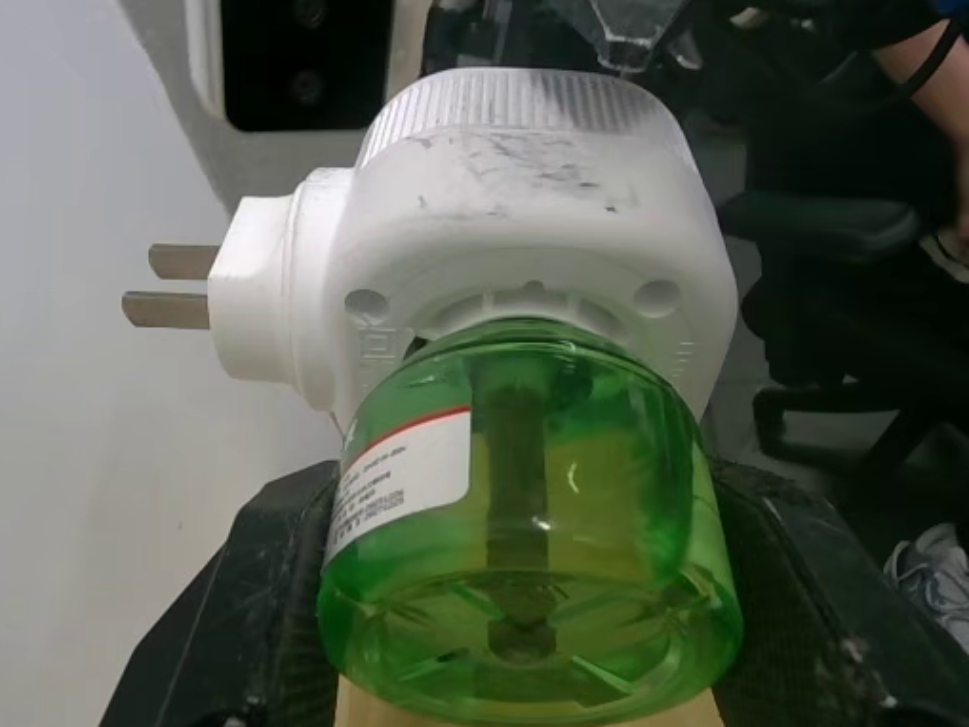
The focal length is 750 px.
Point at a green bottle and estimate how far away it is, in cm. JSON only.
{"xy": [530, 569], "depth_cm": 6.3}
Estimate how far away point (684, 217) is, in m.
0.093
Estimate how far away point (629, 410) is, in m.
0.072
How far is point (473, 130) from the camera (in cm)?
10.0
